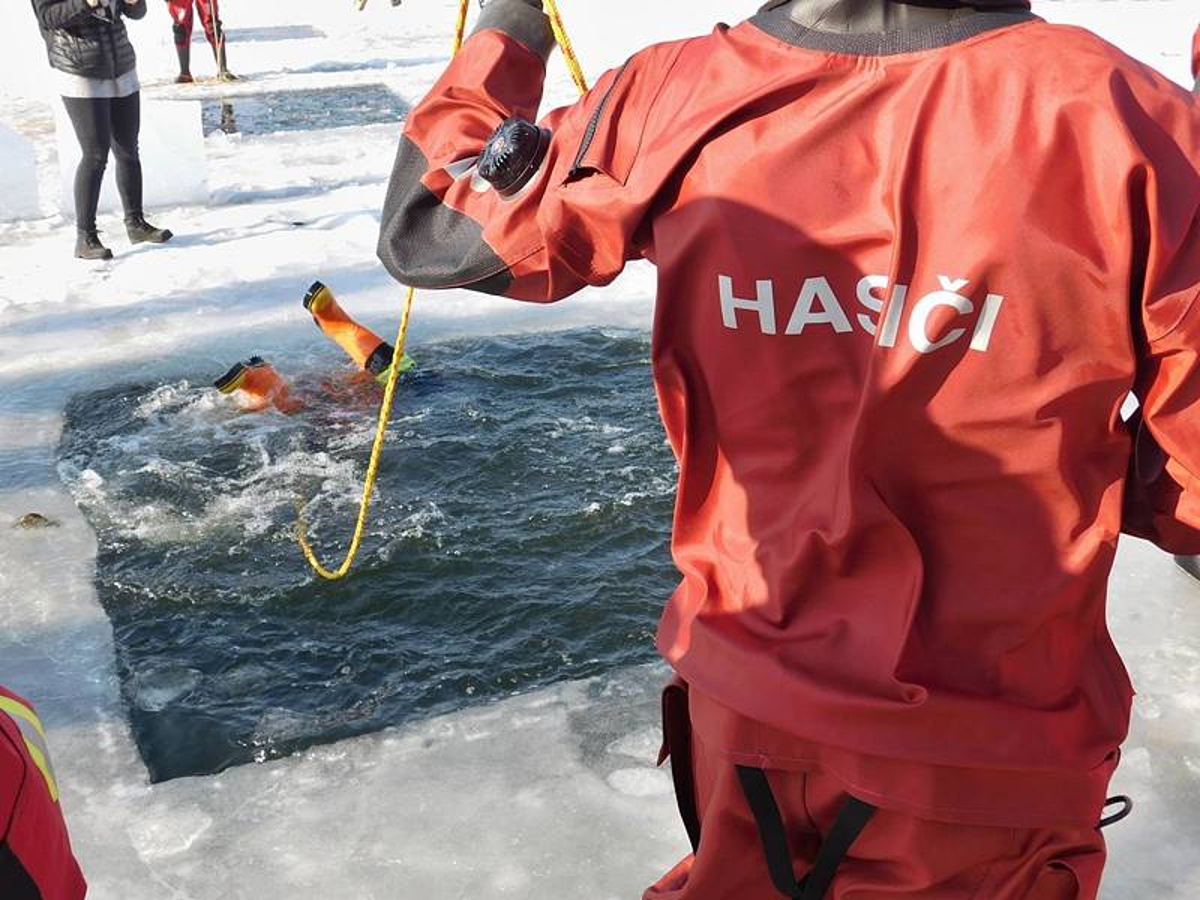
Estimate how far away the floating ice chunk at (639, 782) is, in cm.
298.8
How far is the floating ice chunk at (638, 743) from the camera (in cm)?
311.5
